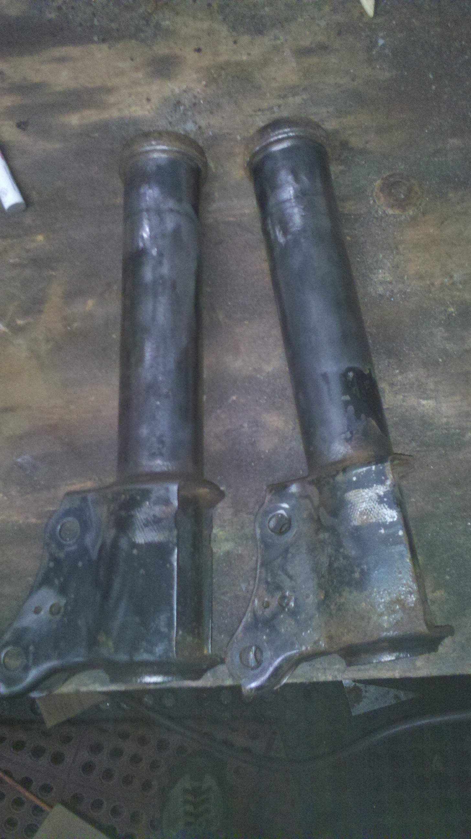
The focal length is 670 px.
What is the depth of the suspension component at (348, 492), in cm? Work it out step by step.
Edge pixels: (262, 128), (399, 658)
Actual size: about 34.2 cm
Size in the image = sqrt((399 - 262)^2 + (658 - 128)^2) = 547 px
Distance from the camera = focal length * actual size / size in the image = 670 * 34.2 / 547 = 41.9 cm
